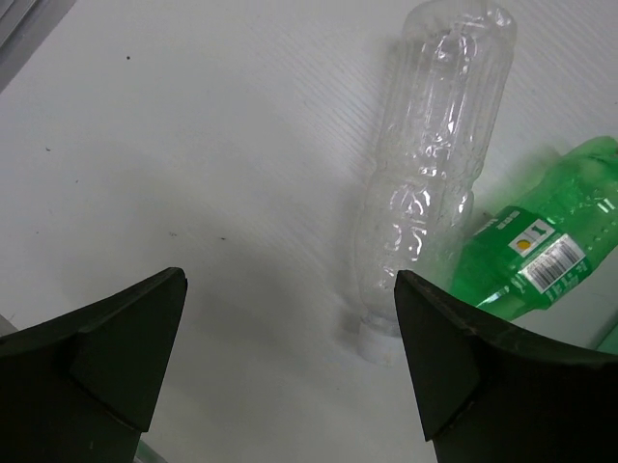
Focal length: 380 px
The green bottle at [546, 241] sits 15.0 cm from the gripper's fingertips.
